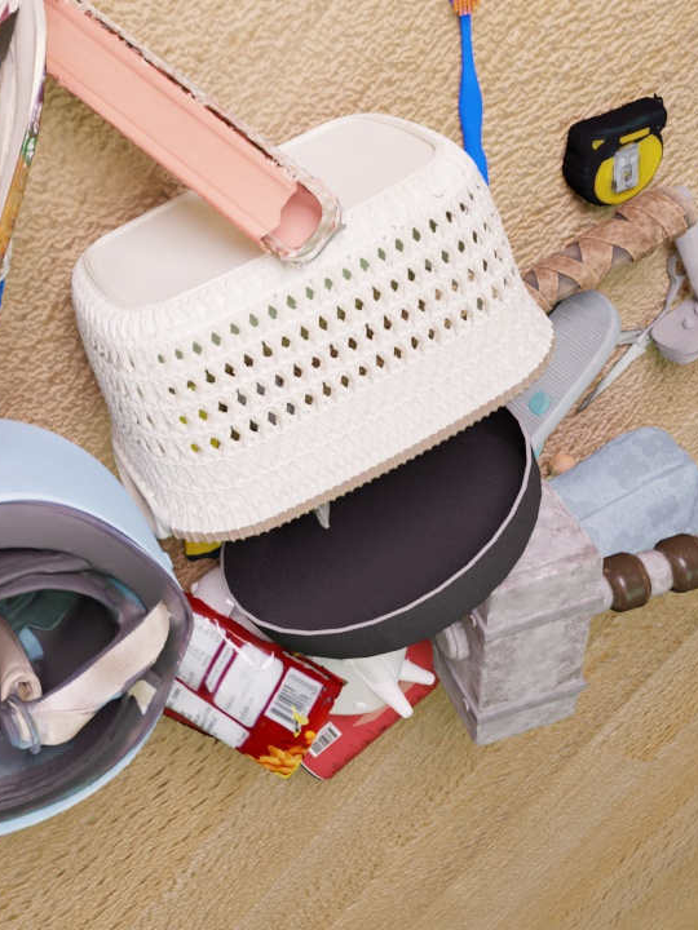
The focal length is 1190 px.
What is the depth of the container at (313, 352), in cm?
63.5
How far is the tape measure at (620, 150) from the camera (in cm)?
74.2
